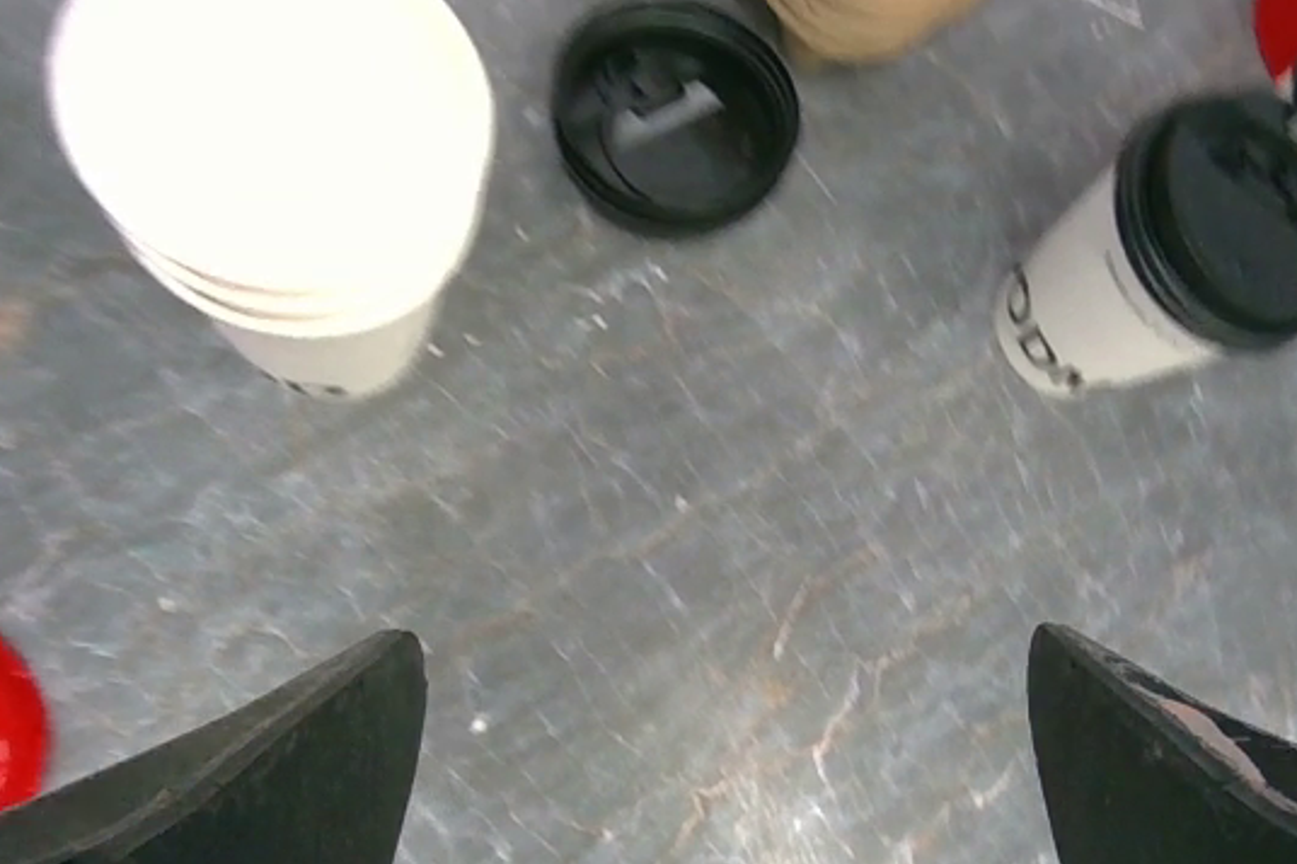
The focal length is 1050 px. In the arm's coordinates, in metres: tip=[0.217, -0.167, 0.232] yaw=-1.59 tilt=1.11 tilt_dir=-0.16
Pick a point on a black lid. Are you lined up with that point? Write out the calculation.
Black lid: at (671, 83)
Spot straight below the gripper: (546, 707)
Error right in the image ~ 0.037 m
Error up in the image ~ 0.233 m
Image right, in the arm's axes = (cos(yaw), sin(yaw)) = (cos(-1.59), sin(-1.59)) = (-0.019, -1.000)
Image up, in the arm's axes = (-sin(yaw), cos(yaw)) = (1.000, -0.019)
Move = error right * image right + error up * image up = 0.037 * (-0.019, -1.000) + 0.233 * (1.000, -0.019) = (0.232, -0.041) m
New position = tip + move = (0.217, -0.167) + (0.232, -0.041) = (0.449, -0.208) m
Length of the move = sqrt(0.232**2 + (-0.041)**2) = 0.236 m
Lined up (within 0.02 m)? 0.236 >= 0.02, so no
